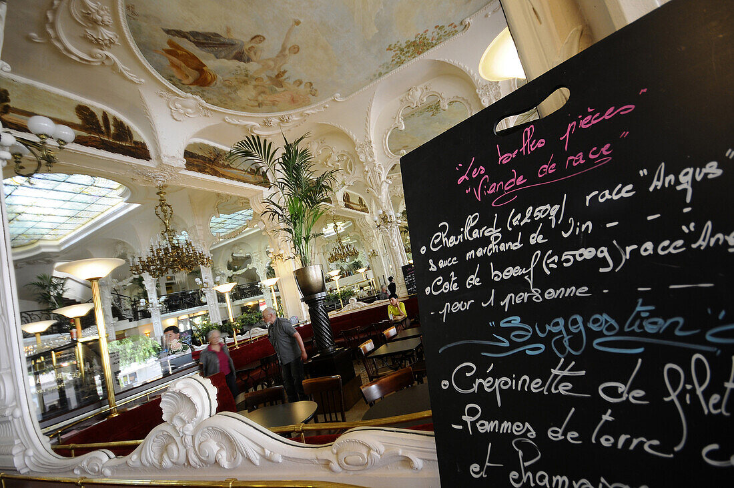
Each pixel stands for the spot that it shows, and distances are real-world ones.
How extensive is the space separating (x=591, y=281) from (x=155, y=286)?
59.7ft

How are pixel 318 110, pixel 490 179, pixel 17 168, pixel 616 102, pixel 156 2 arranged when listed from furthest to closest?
pixel 318 110, pixel 156 2, pixel 17 168, pixel 490 179, pixel 616 102

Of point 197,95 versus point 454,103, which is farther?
point 454,103

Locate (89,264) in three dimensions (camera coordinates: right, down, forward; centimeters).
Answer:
(-237, 17, 276)

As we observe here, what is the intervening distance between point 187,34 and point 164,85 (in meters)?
1.20

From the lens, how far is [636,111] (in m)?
0.50

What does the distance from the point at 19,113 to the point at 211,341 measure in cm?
488

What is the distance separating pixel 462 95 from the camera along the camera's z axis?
8.15 metres

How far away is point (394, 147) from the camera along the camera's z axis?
12.4m

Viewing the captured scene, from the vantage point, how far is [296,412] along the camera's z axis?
2379 millimetres

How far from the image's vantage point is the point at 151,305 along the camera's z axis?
48.9 feet

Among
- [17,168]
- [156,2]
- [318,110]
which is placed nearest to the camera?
[17,168]

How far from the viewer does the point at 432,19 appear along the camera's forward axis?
22.4ft

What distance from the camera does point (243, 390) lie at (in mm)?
6113

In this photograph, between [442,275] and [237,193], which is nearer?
[442,275]

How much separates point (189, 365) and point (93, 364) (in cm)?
173

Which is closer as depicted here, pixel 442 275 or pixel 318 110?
pixel 442 275

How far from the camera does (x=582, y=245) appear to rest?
1.81 feet

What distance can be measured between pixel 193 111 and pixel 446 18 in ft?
19.0

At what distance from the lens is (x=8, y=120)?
16.4ft

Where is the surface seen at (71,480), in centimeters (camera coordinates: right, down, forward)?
(-141, 113, 155)

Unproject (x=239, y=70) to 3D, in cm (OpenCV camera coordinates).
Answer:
(-265, -360, 672)

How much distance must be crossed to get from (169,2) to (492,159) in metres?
6.53
